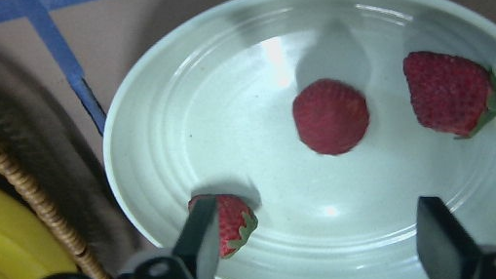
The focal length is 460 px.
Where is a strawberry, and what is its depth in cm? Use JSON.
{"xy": [454, 91], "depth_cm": 16.7}
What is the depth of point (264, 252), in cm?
26.4
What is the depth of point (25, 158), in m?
0.236
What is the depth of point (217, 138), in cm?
21.4
